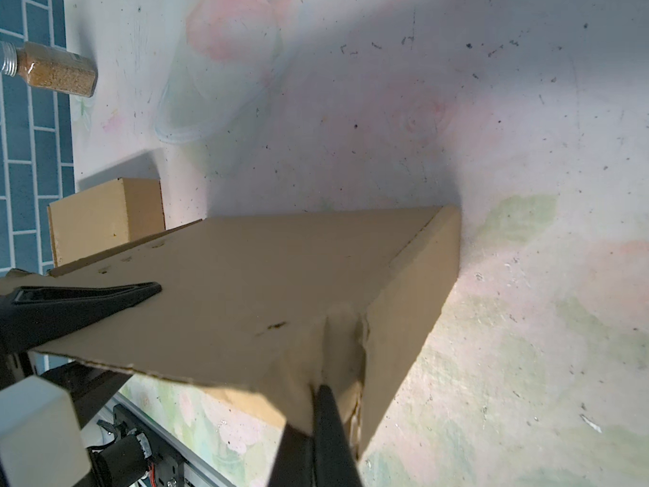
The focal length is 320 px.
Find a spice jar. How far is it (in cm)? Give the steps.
Pixel: (52, 69)
Edge pixels: (41, 87), (49, 47)
Size in pixels = √((49 − 41)² + (87 − 47)²) = 41 px
Real size ≈ 5.9 cm
Depth = focal length × real size ÷ size in pixels = 320 × 5.9 ÷ 41 = 46.0 cm
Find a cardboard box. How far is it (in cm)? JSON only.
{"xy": [113, 214], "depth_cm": 43.6}
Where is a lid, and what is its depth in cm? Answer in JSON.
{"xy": [4, 47], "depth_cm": 46.1}
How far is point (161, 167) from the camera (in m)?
0.454
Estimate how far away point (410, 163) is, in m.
0.252
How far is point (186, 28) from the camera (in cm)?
40.0
